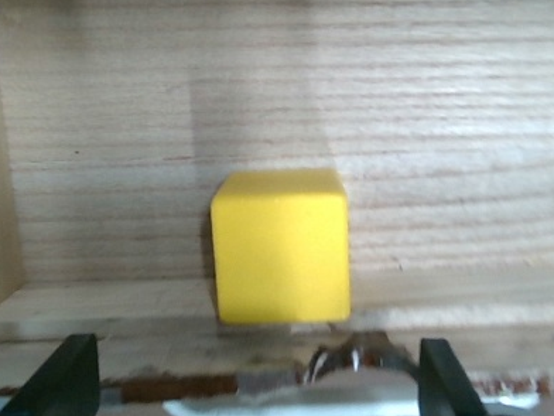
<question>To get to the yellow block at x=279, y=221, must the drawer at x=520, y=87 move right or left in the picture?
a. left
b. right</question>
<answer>a</answer>
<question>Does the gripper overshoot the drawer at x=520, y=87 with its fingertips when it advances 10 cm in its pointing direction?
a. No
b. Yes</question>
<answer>b</answer>
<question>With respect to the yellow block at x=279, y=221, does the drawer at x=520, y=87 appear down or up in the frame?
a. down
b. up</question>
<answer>b</answer>
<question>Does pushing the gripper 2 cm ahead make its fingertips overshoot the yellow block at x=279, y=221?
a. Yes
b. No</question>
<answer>b</answer>
